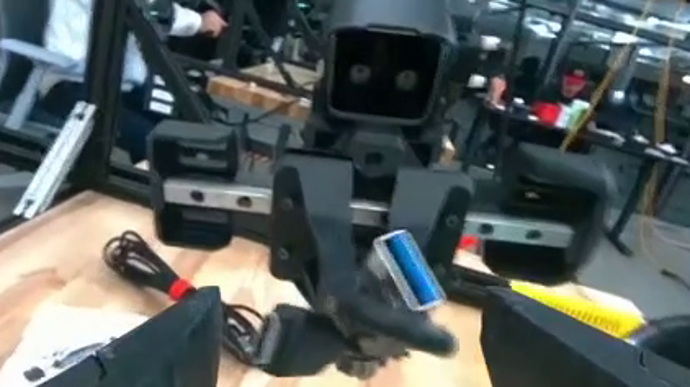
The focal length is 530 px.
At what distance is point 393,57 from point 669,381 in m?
0.157

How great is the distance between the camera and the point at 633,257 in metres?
3.889

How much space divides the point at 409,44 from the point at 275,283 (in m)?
0.401

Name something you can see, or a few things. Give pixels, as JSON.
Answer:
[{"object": "cable", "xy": [407, 271]}]

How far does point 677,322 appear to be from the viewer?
23.7 centimetres

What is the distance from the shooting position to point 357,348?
16.0cm

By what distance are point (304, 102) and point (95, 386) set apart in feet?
5.327

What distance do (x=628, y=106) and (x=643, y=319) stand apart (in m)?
4.080

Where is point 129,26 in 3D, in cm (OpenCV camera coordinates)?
(-24.0, -18.5, 58.8)

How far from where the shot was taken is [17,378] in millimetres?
317

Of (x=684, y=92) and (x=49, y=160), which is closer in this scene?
(x=49, y=160)

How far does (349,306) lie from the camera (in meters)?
0.161

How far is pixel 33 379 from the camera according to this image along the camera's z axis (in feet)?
1.041

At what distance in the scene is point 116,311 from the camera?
43.3 centimetres

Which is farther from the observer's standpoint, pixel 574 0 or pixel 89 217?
pixel 574 0

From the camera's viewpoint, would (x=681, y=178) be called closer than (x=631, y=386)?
No

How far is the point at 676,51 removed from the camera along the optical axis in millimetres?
4191

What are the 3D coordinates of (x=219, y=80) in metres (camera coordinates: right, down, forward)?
(-0.389, -0.348, 1.650)
